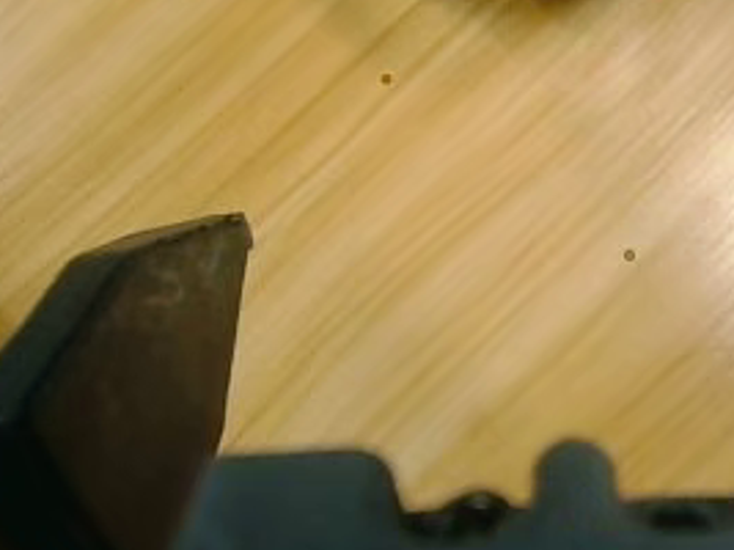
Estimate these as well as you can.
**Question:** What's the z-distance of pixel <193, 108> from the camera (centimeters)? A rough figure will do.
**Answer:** about 28 centimeters

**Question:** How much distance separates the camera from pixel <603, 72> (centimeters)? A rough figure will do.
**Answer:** about 26 centimeters

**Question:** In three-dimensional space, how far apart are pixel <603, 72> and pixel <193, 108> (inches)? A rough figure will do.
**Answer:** about 5 inches

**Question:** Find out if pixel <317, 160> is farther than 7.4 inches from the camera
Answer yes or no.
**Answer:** yes

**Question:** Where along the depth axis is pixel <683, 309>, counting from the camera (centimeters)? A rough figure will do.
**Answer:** about 25 centimeters

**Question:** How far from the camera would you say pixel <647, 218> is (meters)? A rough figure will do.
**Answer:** about 0.25 meters

